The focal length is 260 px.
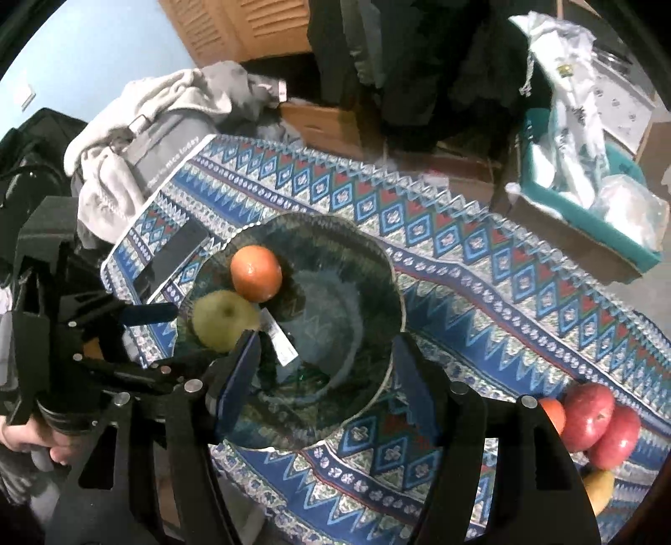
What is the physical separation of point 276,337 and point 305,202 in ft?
0.603

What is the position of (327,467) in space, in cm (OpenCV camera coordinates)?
(0.3, 16.5, 17.2)

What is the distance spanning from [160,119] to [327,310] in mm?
525

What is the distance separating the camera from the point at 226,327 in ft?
0.715

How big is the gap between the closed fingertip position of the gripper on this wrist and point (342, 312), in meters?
0.135

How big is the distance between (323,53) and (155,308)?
58.0 centimetres

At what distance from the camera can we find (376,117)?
698mm

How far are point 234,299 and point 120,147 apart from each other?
581 mm

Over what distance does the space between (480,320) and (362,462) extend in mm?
163

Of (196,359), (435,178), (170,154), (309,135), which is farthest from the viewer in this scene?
(309,135)

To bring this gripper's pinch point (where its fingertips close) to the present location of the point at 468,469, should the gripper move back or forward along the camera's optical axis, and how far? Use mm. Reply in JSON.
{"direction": "back", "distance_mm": 89}

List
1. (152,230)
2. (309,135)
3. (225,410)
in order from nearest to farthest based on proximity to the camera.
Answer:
(225,410), (152,230), (309,135)

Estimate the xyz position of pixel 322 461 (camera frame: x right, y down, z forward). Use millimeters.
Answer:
(-2, 163, 178)

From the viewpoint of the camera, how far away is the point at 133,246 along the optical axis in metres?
0.409

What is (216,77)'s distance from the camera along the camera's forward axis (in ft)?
1.812

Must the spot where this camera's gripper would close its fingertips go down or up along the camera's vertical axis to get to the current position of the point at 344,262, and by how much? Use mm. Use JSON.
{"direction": "up", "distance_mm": 45}

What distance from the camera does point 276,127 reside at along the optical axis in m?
0.798

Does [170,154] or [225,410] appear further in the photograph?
[170,154]

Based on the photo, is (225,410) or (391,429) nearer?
(225,410)

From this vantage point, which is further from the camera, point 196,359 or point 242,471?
point 242,471

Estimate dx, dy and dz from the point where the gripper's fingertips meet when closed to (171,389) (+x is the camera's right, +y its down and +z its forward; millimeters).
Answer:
(-93, 35, -5)

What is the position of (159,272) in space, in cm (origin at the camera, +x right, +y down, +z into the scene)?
(-26.7, 0.3, 35.7)

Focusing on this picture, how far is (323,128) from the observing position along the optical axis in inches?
30.19

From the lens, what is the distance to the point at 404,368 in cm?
9.3

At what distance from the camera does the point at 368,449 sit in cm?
17.4

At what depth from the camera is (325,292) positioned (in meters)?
0.279

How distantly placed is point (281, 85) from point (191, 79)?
43.5 cm
